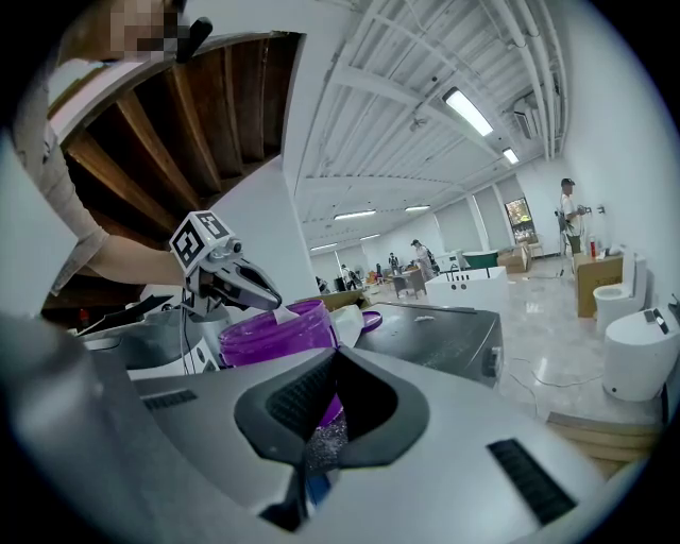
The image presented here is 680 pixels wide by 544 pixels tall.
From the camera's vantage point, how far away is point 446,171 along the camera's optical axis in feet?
9.74

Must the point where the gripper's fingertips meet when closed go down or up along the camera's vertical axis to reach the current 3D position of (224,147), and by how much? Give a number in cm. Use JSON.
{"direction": "up", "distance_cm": 101.3}

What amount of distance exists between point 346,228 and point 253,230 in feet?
10.62

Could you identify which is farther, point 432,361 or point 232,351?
point 432,361

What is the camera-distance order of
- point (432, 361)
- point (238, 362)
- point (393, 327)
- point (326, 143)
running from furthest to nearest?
point (326, 143) > point (393, 327) > point (432, 361) > point (238, 362)

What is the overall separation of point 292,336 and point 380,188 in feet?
11.98

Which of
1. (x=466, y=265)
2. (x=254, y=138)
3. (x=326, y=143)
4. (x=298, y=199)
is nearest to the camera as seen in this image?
(x=254, y=138)

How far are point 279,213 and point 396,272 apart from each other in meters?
3.58

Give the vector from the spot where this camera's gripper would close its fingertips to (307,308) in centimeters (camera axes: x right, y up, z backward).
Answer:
(-5.6, -2.2, -18.3)

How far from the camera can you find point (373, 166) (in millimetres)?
2461

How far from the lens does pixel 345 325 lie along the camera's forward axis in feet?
1.34

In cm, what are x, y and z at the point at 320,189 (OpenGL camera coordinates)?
(-35.2, 131.3, -249.1)

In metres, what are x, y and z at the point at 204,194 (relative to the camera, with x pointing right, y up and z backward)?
(-1.296, 0.698, -1.163)

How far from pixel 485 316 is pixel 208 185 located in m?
1.88

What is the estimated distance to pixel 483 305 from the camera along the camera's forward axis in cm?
198.0

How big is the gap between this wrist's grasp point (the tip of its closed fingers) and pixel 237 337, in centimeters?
12.3

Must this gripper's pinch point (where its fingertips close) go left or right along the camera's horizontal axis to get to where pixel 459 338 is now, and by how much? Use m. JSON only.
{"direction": "right", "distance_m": 0.245}

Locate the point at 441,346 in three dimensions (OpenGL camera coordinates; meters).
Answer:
(0.196, -0.154, -0.266)

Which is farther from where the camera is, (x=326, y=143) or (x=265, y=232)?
(x=326, y=143)

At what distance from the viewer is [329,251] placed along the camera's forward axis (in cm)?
462.8

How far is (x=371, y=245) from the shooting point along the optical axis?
4.96 m

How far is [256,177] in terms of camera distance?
4.767ft

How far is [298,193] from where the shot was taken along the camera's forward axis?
7.754ft

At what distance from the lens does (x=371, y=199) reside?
3741 millimetres

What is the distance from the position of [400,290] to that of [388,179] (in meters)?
2.85

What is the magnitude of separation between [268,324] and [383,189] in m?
3.75

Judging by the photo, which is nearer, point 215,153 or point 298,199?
point 215,153
